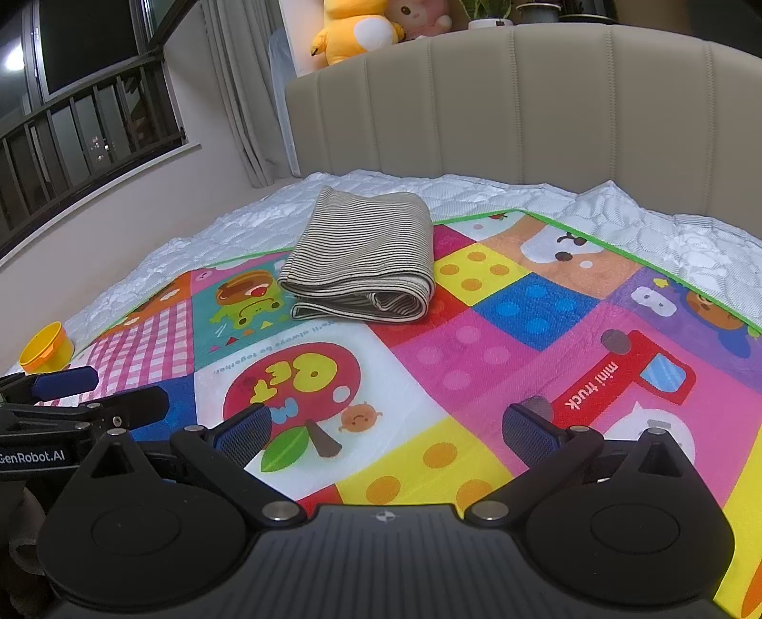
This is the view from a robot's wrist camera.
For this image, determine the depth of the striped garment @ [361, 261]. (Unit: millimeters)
317 mm
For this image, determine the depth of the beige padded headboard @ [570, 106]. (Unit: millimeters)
510 mm
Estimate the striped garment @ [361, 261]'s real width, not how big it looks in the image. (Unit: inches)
5.2 in
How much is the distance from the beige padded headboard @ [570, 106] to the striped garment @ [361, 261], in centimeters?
53.9 cm
